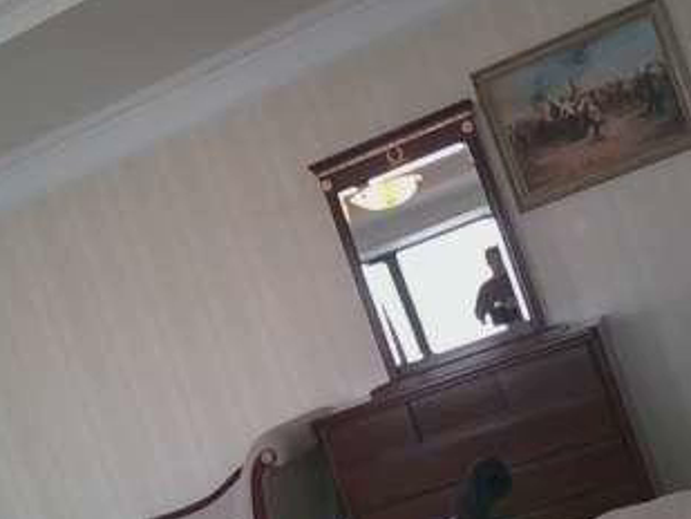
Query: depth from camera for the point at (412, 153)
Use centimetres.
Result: Its depth is about 370 cm.
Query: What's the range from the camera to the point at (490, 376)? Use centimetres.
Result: Depth: 316 cm.
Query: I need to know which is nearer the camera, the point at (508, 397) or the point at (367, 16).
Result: The closer one is the point at (508, 397).
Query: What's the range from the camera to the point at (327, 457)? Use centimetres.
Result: I'd estimate 339 cm.
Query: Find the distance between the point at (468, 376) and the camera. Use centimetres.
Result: 319 cm from the camera.
